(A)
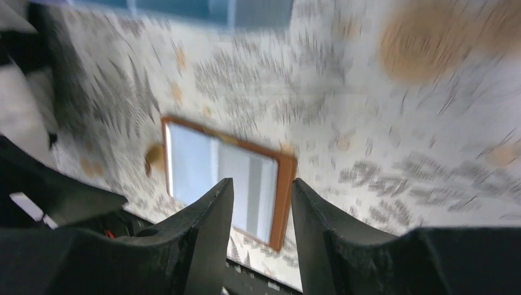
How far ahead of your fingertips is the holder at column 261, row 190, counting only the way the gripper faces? 44 mm.
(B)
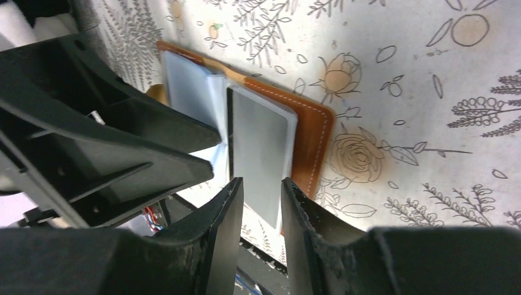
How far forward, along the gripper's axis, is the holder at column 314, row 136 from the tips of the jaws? The holder at column 314, row 136: 11 mm.
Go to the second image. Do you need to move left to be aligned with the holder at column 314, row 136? Nope.
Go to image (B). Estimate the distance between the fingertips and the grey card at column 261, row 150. The grey card at column 261, row 150 is 22 mm away.
